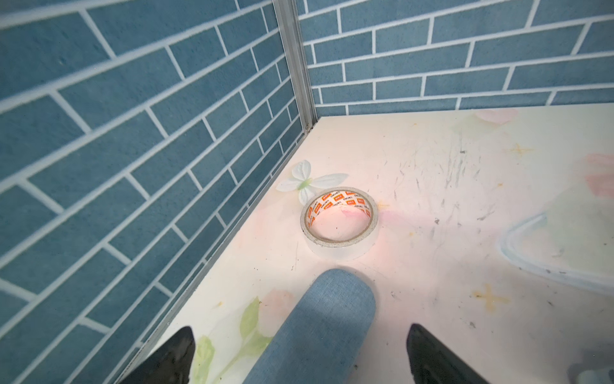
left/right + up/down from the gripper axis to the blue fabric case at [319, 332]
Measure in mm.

Move the gripper 18 mm to the right and 70 mm down.

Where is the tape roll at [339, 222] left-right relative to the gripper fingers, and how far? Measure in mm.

56 mm to the right.

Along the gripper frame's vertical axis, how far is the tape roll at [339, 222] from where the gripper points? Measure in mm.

The up/down move of the end effector in its own frame that lines it up with the tape roll at [339, 222] is 53 mm down.

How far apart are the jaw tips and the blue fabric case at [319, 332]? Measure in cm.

My estimate: 8.8 cm.

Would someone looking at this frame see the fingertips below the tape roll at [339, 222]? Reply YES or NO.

YES.

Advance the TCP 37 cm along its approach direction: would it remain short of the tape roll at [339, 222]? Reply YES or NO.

NO.

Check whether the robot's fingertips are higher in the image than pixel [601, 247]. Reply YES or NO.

NO.

